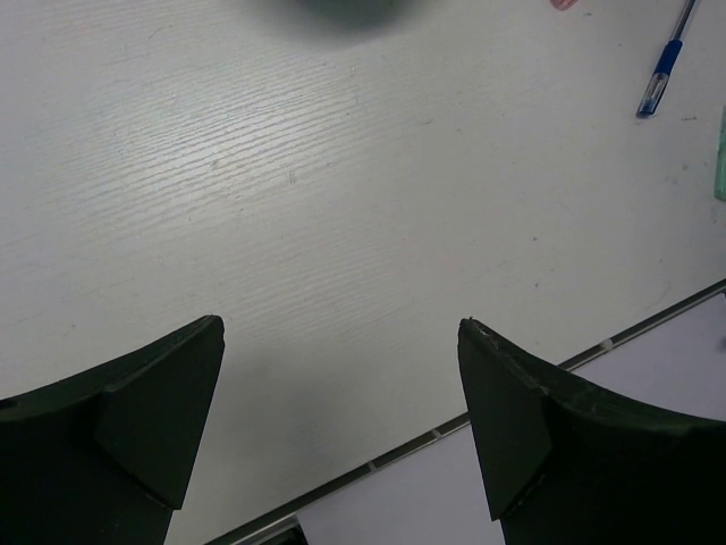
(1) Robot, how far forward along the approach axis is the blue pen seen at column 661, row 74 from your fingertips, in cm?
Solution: 26.8 centimetres
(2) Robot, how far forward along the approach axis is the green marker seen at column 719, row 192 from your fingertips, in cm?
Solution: 21.5 centimetres
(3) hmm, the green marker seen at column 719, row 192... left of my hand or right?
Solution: right
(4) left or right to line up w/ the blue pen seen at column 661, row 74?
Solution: right
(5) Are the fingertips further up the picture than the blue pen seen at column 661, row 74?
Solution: no
